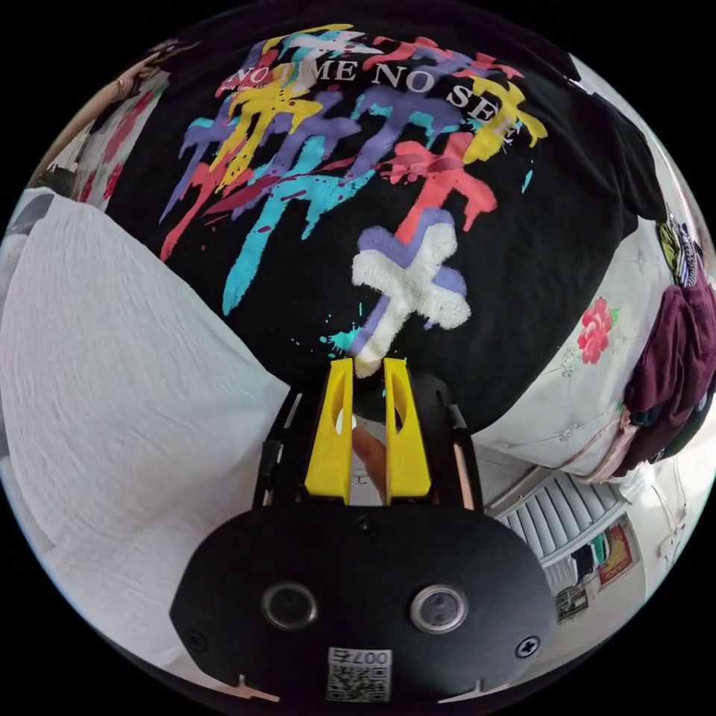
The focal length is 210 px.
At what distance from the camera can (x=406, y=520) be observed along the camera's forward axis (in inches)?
1.77

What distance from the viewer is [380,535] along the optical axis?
42 mm

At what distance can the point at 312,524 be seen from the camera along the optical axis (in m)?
0.045

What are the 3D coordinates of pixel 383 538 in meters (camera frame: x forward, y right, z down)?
(0.041, 0.006, 0.043)

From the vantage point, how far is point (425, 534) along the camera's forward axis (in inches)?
1.63

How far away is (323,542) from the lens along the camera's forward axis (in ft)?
0.134

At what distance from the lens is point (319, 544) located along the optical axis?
40mm

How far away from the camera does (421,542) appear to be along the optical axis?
0.130 feet

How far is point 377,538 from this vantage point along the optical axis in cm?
4.2

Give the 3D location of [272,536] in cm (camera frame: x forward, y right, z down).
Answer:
(4.1, -2.3, 4.5)

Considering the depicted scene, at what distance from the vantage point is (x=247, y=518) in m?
0.044
